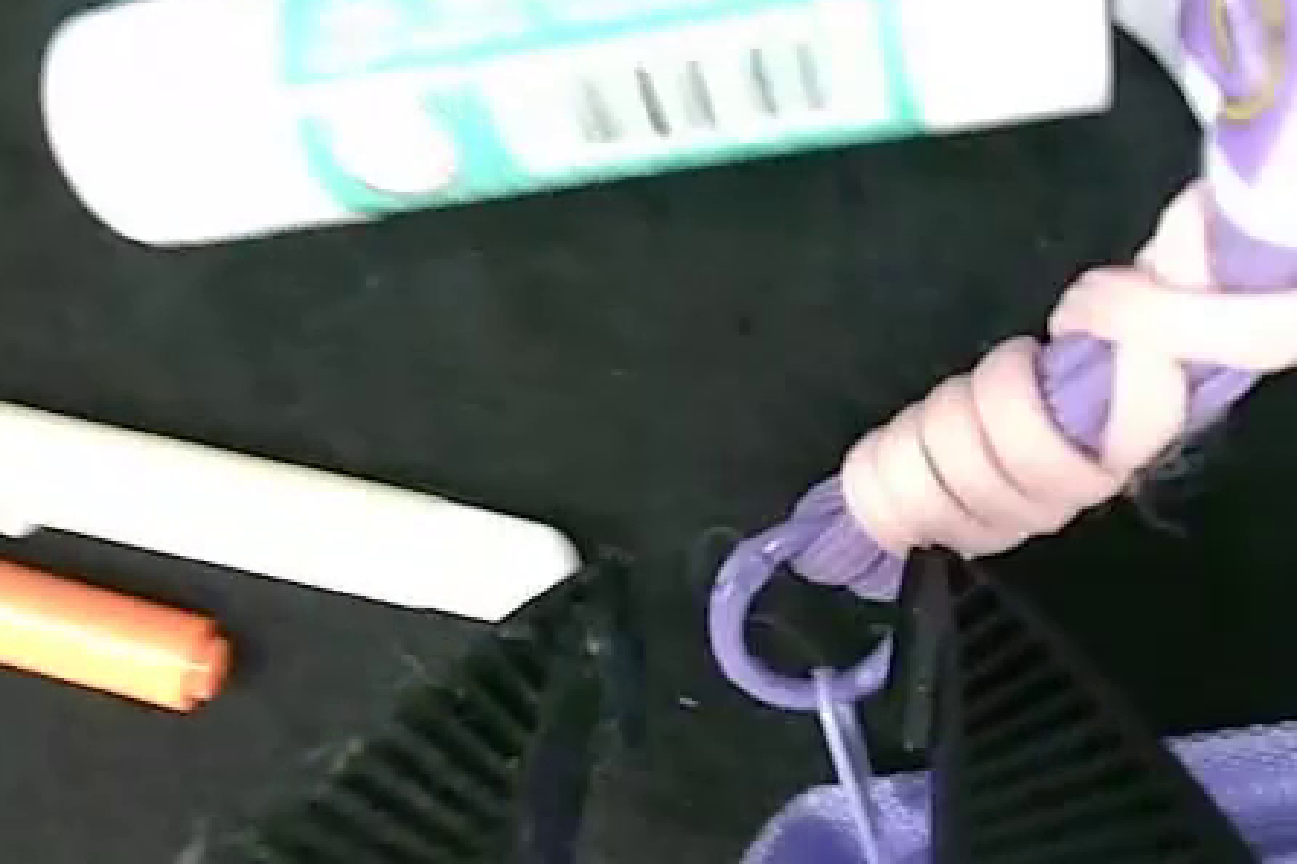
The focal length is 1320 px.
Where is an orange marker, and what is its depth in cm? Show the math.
Pixel: (15, 615)
Endpoints: (5, 668), (32, 567)
Size in the image = sqrt((32 - 5)^2 + (668 - 567)^2) = 105 px
True size: about 1.3 cm
Depth = focal length * true size / size in the image = 1320 * 1.3 / 105 = 16.3 cm
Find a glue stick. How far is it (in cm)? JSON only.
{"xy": [577, 21], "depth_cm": 9.5}
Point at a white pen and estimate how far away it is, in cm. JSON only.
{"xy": [158, 490], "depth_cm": 14.5}
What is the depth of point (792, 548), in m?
0.136
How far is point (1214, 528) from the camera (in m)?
0.128
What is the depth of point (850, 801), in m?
0.153
